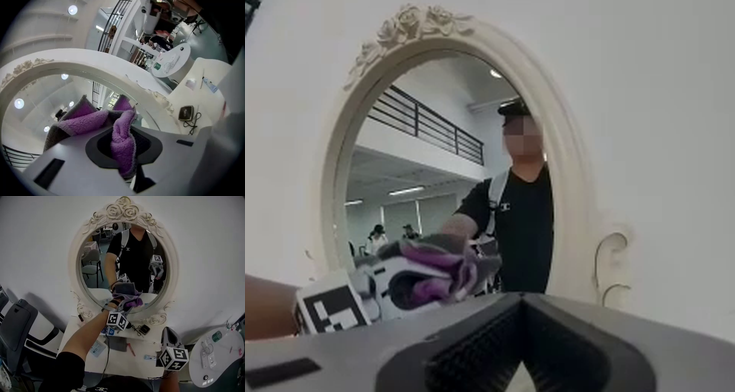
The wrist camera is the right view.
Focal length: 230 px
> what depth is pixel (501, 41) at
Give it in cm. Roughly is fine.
29
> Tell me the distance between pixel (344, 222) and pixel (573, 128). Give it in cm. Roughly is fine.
48
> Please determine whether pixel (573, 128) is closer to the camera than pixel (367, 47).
yes
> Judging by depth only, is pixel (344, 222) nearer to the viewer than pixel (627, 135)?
no
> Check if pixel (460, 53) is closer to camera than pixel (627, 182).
no
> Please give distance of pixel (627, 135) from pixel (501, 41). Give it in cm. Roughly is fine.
22
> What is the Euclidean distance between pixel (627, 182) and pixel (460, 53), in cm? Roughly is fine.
33
